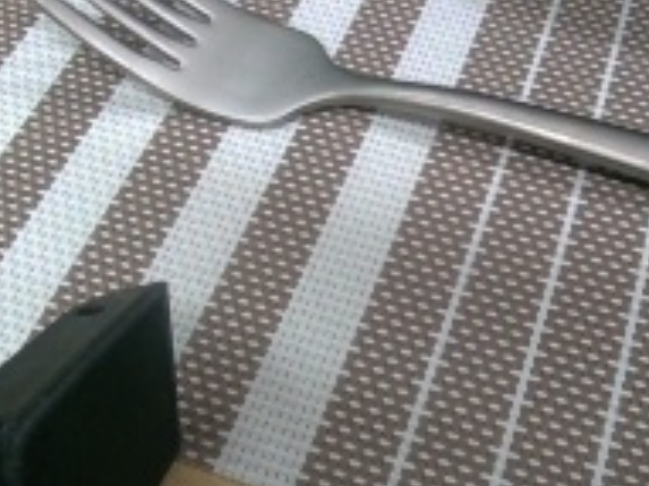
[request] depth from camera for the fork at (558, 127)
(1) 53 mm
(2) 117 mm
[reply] (2) 117 mm
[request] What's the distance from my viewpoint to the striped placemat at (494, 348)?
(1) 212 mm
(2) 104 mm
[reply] (2) 104 mm
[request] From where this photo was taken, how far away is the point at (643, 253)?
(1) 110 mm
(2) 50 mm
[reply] (1) 110 mm
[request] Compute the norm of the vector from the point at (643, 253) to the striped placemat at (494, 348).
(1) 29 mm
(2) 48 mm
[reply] (1) 29 mm
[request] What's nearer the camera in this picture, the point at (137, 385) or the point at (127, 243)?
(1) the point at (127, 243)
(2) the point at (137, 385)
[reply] (2) the point at (137, 385)
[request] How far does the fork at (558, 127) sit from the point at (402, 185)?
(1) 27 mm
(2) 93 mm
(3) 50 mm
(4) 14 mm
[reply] (1) 27 mm
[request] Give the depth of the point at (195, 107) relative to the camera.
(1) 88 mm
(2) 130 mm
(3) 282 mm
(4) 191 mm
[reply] (2) 130 mm
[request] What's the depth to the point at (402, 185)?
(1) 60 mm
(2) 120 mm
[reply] (2) 120 mm
